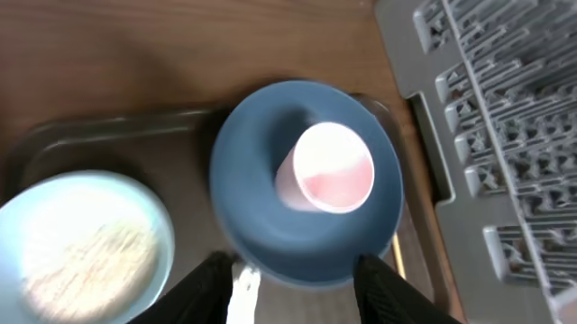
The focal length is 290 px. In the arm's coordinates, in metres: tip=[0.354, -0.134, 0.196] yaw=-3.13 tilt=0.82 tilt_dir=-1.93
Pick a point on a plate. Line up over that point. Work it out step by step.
Plate: pixel (252, 162)
Where the gripper would land: (210, 255)
Offset right in the image ≈ 0.034 m
Offset up in the image ≈ 0.094 m
Image right, in the arm's axes = (cos(yaw), sin(yaw)) = (cos(-3.13), sin(-3.13)) = (-1.000, -0.012)
Image up, in the arm's axes = (-sin(yaw), cos(yaw)) = (0.012, -1.000)
Move = offset right · image right + offset up · image up = 0.034 · (-1.000, -0.012) + 0.094 · (0.012, -1.000) = (-0.033, -0.094) m
Goal = tip + move = (0.354, -0.134) + (-0.033, -0.094) = (0.321, -0.228) m
Distance to move = √((-0.033)² + (-0.094)²) = 0.100 m
Lined up before moving (within 0.02 m)? 0.100 ≥ 0.02, so no
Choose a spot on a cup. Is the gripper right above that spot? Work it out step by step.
Cup: pixel (329, 171)
Where the gripper would land: (210, 255)
Offset right in the image ≈ 0.080 m
Offset up in the image ≈ 0.069 m
Image right, in the arm's axes = (cos(yaw), sin(yaw)) = (cos(-3.13), sin(-3.13)) = (-1.000, -0.012)
Image up, in the arm's axes = (-sin(yaw), cos(yaw)) = (0.012, -1.000)
Move = offset right · image right + offset up · image up = 0.080 · (-1.000, -0.012) + 0.069 · (0.012, -1.000) = (-0.079, -0.070) m
Goal = tip + move = (0.354, -0.134) + (-0.079, -0.070) = (0.275, -0.204) m
Distance to move = √((-0.079)² + (-0.070)²) = 0.106 m
Lined up (within 0.02 m)? 0.106 ≥ 0.02, so no
